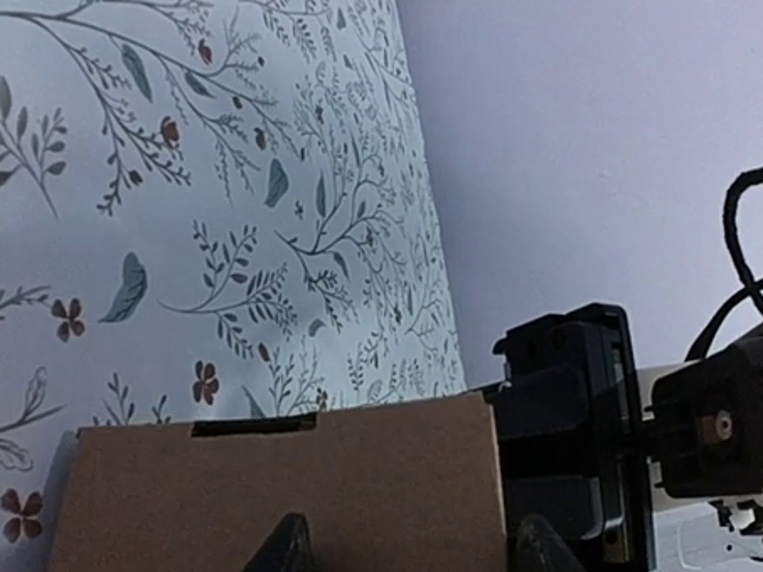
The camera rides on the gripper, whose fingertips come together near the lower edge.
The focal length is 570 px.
the plain brown cardboard paper box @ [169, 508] horizontal side vs hand: Left
end effector approach offset of the plain brown cardboard paper box: 11 mm
